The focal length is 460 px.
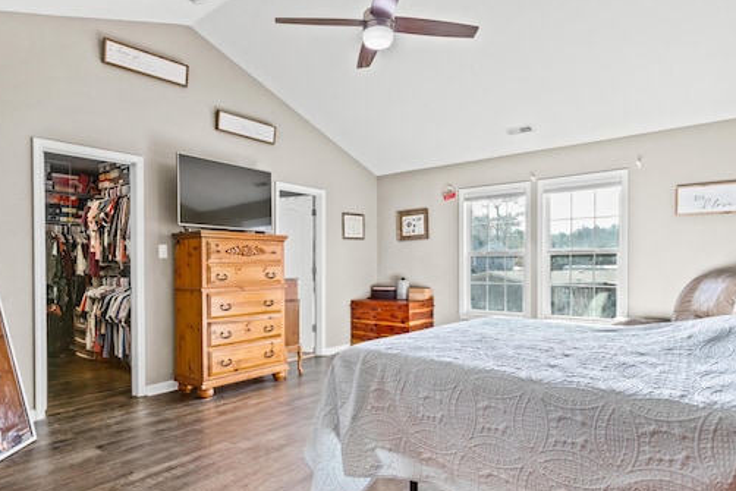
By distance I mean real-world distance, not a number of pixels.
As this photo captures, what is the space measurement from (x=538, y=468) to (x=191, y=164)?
138 inches

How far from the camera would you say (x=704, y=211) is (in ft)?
13.5

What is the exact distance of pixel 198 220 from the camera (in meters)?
3.97

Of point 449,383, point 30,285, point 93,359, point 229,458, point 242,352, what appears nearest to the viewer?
point 449,383

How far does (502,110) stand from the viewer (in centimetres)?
455

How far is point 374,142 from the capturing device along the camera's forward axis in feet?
18.3

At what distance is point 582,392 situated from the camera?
1451 mm

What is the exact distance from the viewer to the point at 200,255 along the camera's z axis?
375 cm

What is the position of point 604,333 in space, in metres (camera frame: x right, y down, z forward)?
(1.22, 0.46, 2.43)

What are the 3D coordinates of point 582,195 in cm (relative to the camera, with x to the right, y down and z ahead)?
(217, -50, 485)

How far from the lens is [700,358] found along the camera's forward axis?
5.92ft

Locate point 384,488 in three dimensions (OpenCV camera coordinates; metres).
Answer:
(0.08, 1.22, 2.25)

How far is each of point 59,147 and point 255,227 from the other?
1733 mm

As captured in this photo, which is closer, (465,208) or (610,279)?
(610,279)

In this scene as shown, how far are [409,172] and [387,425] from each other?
4.56m

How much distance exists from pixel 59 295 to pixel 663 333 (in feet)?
19.5

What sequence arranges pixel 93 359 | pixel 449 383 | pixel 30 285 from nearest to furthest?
pixel 449 383 → pixel 30 285 → pixel 93 359

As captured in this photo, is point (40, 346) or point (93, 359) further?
point (93, 359)

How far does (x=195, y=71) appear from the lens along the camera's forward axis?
4.26 metres

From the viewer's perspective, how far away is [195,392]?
12.6 feet

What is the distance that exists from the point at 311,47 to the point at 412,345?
3.19m

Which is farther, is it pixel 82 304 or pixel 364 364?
pixel 82 304

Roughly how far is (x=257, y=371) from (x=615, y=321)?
3.35 meters
